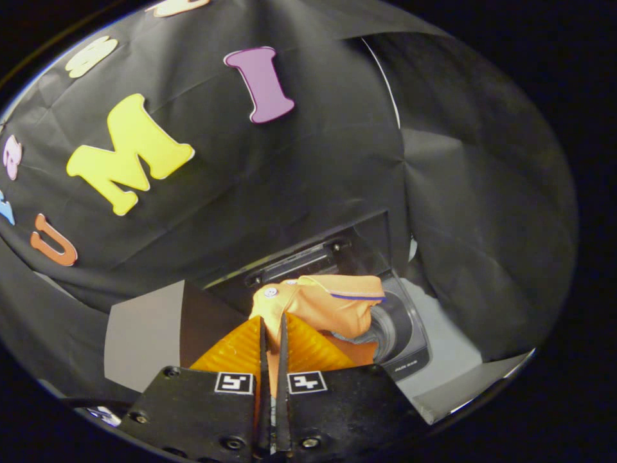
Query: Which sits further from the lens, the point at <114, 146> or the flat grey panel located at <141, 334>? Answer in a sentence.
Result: Checking the flat grey panel located at <141, 334> against the point at <114, 146>, the farther from the camera turns out to be the point at <114, 146>.
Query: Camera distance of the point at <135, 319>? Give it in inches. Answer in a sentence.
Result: The z-distance from the camera to the point at <135, 319> is 11.4 inches.
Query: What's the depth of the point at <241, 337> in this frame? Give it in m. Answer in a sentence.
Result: The estimated depth of the point at <241, 337> from the camera is 0.101 meters.
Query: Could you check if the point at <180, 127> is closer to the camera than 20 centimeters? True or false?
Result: false
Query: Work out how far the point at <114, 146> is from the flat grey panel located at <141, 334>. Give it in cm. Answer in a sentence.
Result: The actual distance between the point at <114, 146> and the flat grey panel located at <141, 334> is close to 55.5 centimeters.
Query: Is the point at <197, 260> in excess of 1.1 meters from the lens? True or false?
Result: false
